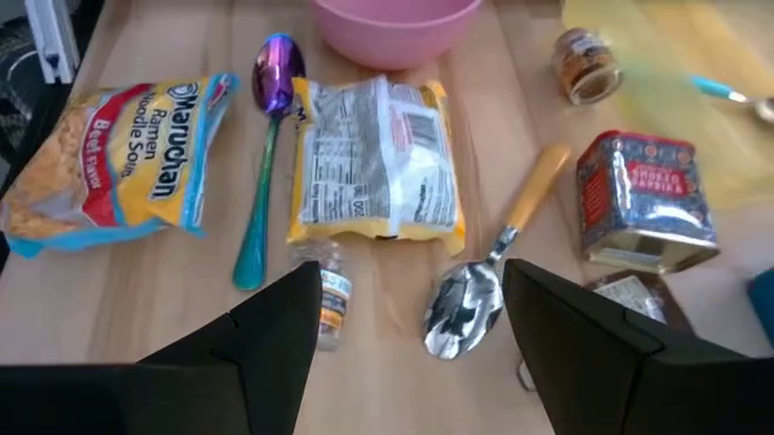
To touch the spice jar located at x=584, y=59, the robot must shift its gripper 14.9 centimeters right, 6.1 centimeters up and 24.0 centimeters forward.
From the fingertips, the distance to the iridescent spoon located at x=278, y=67 comes to 24.8 centimeters.
The Euclidean distance from the gripper fingertips to the Maruchan noodle packet located at x=109, y=185 is 20.5 centimeters.
